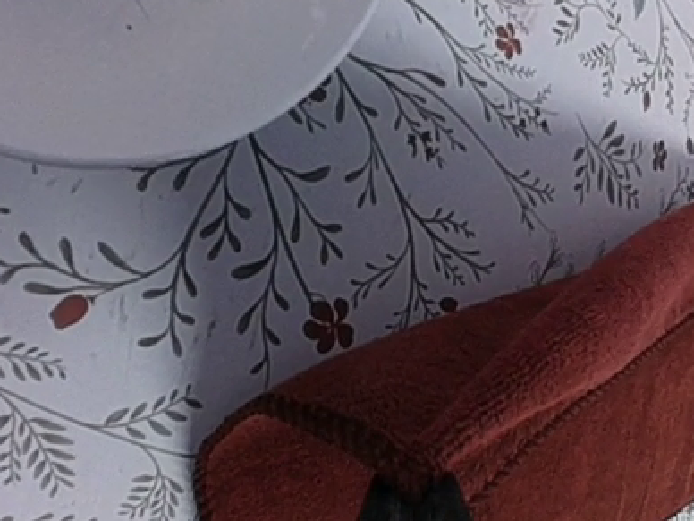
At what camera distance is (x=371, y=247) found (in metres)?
0.196

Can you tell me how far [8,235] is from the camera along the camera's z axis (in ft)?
0.450

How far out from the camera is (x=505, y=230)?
0.228 metres

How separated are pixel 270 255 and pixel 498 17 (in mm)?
125

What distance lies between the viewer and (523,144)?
0.228 m

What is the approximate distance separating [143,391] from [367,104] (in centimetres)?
11.0

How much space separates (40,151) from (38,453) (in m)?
0.102

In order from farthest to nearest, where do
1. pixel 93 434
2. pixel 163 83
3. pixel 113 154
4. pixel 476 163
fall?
pixel 476 163 → pixel 93 434 → pixel 163 83 → pixel 113 154

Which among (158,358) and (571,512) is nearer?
(158,358)

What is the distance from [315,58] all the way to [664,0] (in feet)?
0.882

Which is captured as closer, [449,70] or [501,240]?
[449,70]

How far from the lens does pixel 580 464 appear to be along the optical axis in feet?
0.902

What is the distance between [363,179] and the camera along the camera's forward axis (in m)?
0.191

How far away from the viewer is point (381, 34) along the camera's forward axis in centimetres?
18.7

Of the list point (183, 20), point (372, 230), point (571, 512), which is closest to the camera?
point (183, 20)

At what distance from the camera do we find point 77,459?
15.3cm

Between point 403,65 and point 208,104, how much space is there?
107 mm

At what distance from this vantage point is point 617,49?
257 millimetres

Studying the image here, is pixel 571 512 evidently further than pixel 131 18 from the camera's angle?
Yes

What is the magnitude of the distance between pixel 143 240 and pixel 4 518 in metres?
0.089

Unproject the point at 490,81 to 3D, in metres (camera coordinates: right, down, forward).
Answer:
(0.053, -0.066, 0.215)

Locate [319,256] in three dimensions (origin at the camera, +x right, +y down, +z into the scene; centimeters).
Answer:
(-0.8, -0.1, 18.6)

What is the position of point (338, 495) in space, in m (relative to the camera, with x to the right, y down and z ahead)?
(-0.004, 0.075, 0.187)
